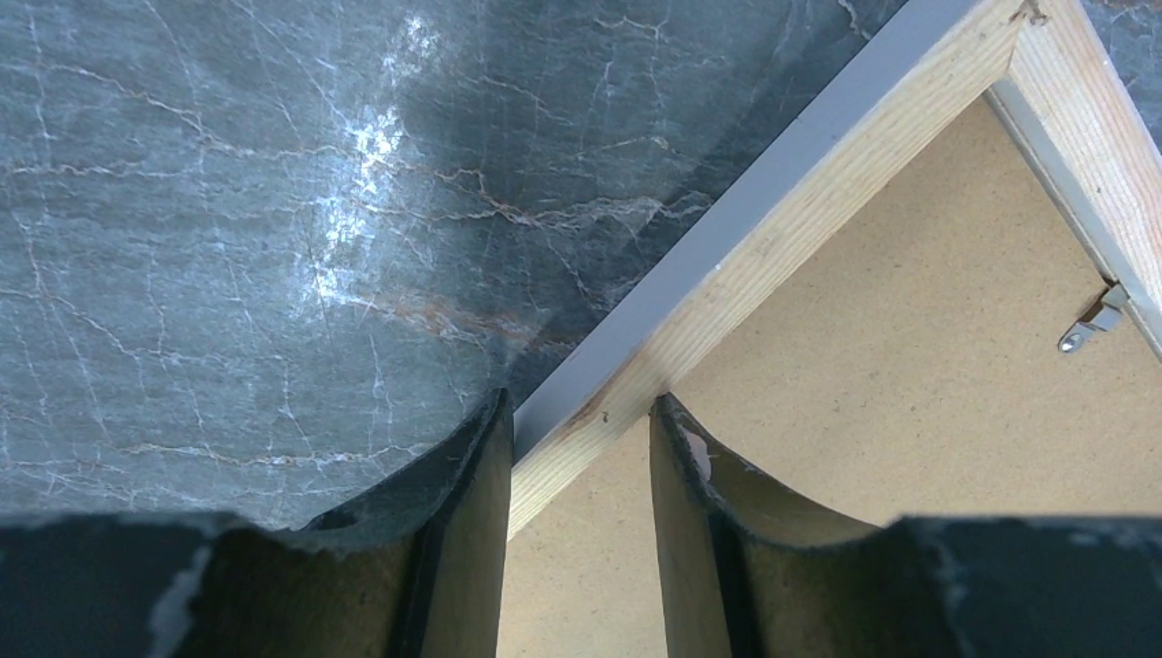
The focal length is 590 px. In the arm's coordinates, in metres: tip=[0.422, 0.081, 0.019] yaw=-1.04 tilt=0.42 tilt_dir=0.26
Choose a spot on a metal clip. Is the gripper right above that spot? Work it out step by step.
Metal clip: at (1099, 321)
Spot straight below the gripper: (582, 405)
Gap right in the picture ≈ 0.135 m
Gap up in the picture ≈ 0.017 m
Picture right, in the arm's axes = (cos(yaw), sin(yaw)) = (cos(-1.04), sin(-1.04)) = (0.506, -0.862)
Picture up, in the arm's axes = (-sin(yaw), cos(yaw)) = (0.862, 0.506)
Move = gap right * picture right + gap up * picture up = 0.135 * (0.506, -0.862) + 0.017 * (0.862, 0.506) = (0.083, -0.108) m
Target = tip + move = (0.422, 0.081) + (0.083, -0.108) = (0.505, -0.027) m
Distance to move = sqrt(0.083^2 + (-0.108)^2) = 0.136 m
Lined up (within 0.02 m)? 0.136 >= 0.02, so no
